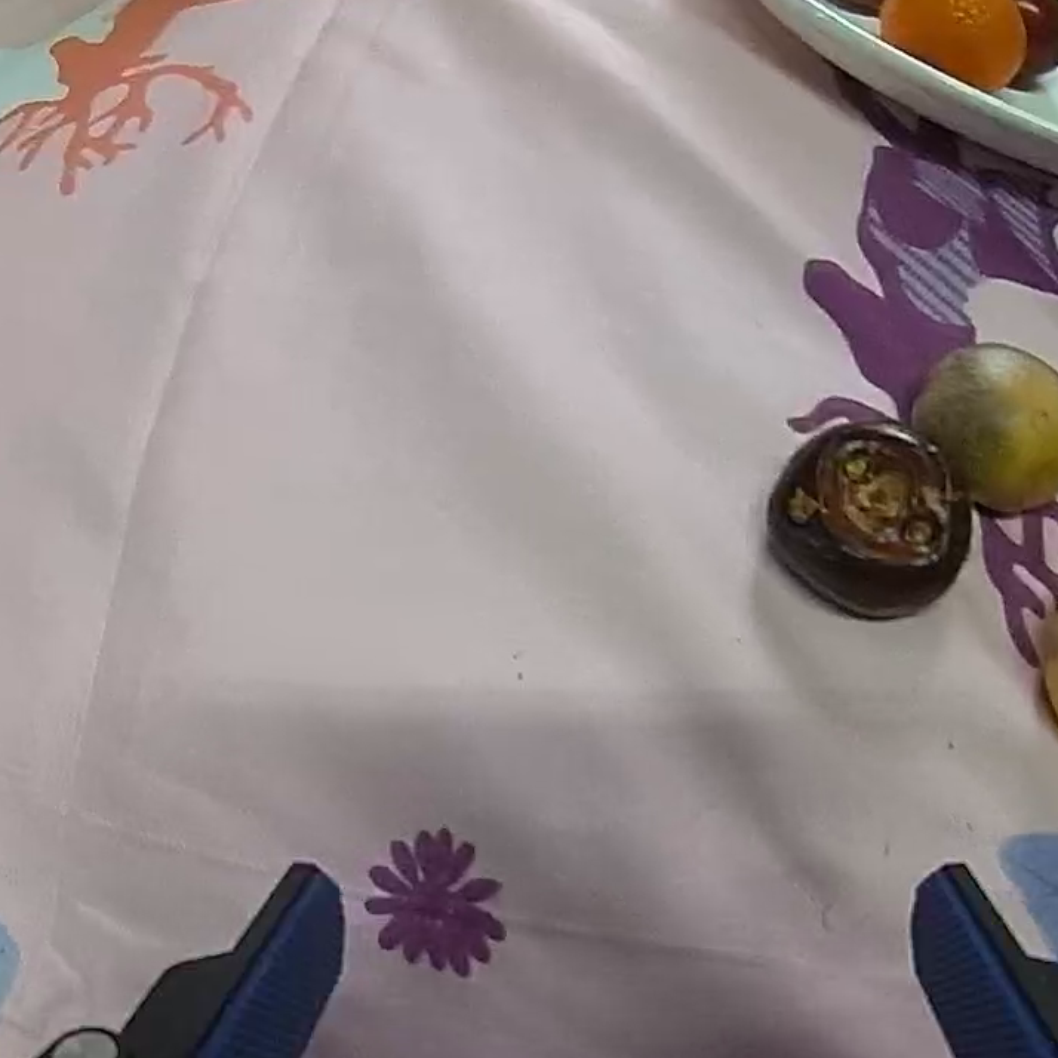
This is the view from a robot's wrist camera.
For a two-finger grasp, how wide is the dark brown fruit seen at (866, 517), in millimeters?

Close to 42 millimeters.

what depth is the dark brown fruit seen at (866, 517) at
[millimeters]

Its depth is about 178 millimeters.

